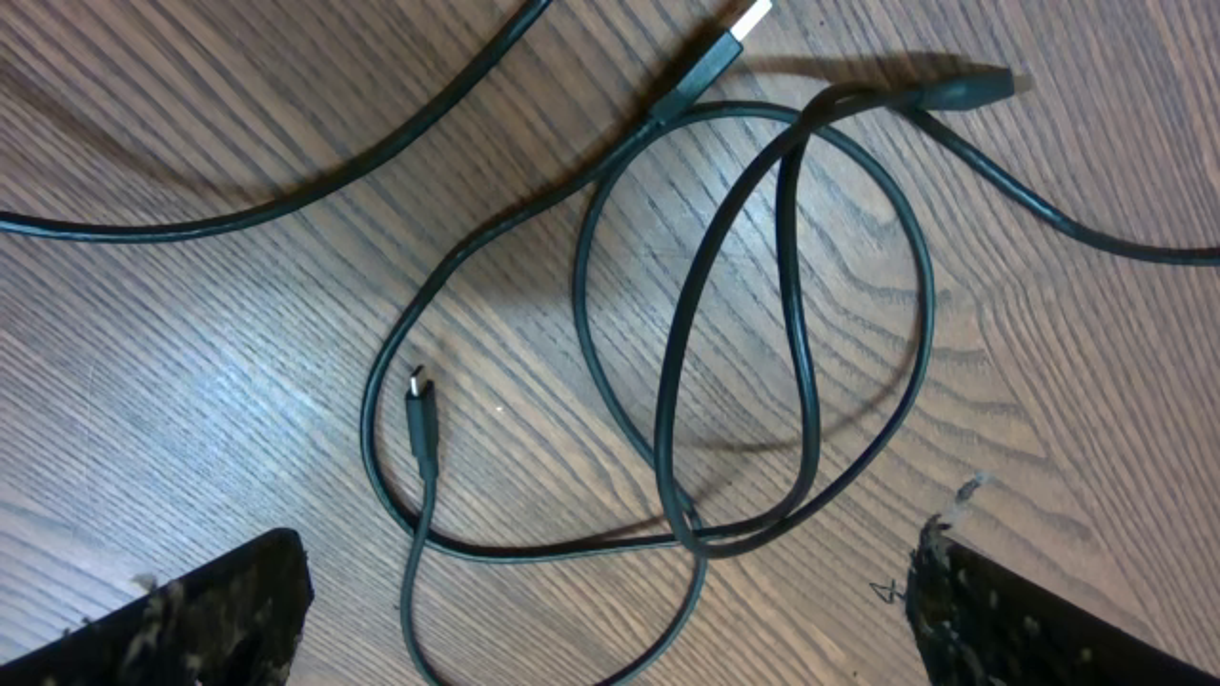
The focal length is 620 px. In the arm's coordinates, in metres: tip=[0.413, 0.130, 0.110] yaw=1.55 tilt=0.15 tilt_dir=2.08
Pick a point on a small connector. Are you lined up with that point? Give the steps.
Small connector: pixel (422, 399)
Going straight down, the gripper lands at: (565, 316)
Offset right in the picture: about -0.046 m
Offset up in the picture: about -0.025 m
Picture right, in the arm's axes = (cos(yaw), sin(yaw)) = (cos(1.55), sin(1.55)) = (0.021, 1.000)
Picture up, in the arm's axes = (-sin(yaw), cos(yaw)) = (-1.000, 0.021)
Move = offset right * picture right + offset up * picture up = -0.046 * (0.021, 1.000) + (-0.025) * (-1.000, 0.021) = (0.024, -0.047) m
New position = tip + move = (0.413, 0.130) + (0.024, -0.047) = (0.437, 0.083) m
Length of the move = sqrt(0.024^2 + (-0.047)^2) = 0.053 m
Lined up (within 0.02 m)? 0.053 >= 0.02, so no
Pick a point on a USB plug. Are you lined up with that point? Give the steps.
USB plug: pixel (734, 44)
Going straight down, the gripper lands at: (565, 316)
Offset right in the picture: about 0.044 m
Offset up in the picture: about 0.079 m
Picture right, in the arm's axes = (cos(yaw), sin(yaw)) = (cos(1.55), sin(1.55)) = (0.021, 1.000)
Picture up, in the arm's axes = (-sin(yaw), cos(yaw)) = (-1.000, 0.021)
Move = offset right * picture right + offset up * picture up = 0.044 * (0.021, 1.000) + 0.079 * (-1.000, 0.021) = (-0.078, 0.046) m
New position = tip + move = (0.413, 0.130) + (-0.078, 0.046) = (0.335, 0.176) m
Length of the move = sqrt((-0.078)^2 + 0.046^2) = 0.091 m
Lined up (within 0.02 m)? 0.091 >= 0.02, so no
